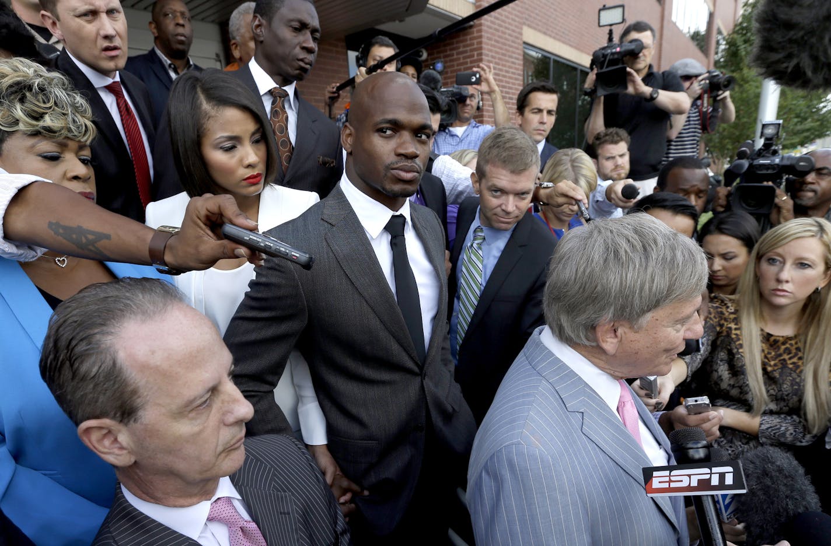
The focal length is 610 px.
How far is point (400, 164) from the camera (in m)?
1.167
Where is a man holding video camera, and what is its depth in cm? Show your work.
Location: (640, 107)
Edge pixels: (638, 21), (642, 193)
Span in pixels = √((642 − 638)² + (193 − 21)²) = 172 px
Real span ≈ 81.2 cm
Depth = focal length × real span / span in pixels = 610 × 81.2 / 172 = 288.0 cm
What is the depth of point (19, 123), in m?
0.924
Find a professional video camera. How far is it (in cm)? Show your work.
Location: (764, 172)
Edge pixels: (735, 209), (781, 121)
Span in pixels = √((781 − 735)² + (209 − 121)²) = 99 px
Real span ≈ 35.7 cm
Depth = focal length × real span / span in pixels = 610 × 35.7 / 99 = 220.0 cm
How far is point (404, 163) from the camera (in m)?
1.167
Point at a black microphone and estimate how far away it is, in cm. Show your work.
Location: (702, 504)
Edge pixels: (685, 428), (715, 545)
Span in pixels = √((715 − 685)² + (545 − 428)²) = 121 px
Real span ≈ 17.1 cm
Depth = focal length × real span / span in pixels = 610 × 17.1 / 121 = 86.2 cm
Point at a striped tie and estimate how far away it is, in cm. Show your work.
Location: (470, 283)
Edge pixels: (458, 349), (479, 226)
Span in pixels = √((479 − 458)² + (349 − 226)²) = 125 px
Real span ≈ 32.4 cm
Depth = focal length × real span / span in pixels = 610 × 32.4 / 125 = 158.1 cm
